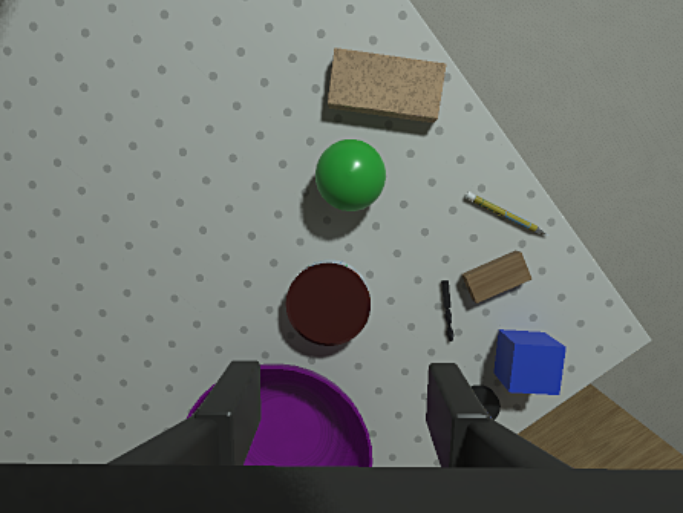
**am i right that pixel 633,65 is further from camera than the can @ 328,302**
yes

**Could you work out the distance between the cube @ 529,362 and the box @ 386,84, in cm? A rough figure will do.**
~30 cm

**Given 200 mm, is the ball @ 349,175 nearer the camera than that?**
no

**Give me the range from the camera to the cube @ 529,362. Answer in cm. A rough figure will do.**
~41 cm

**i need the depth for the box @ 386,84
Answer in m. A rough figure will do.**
~0.41 m

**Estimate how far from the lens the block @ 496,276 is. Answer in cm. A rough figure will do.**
~43 cm

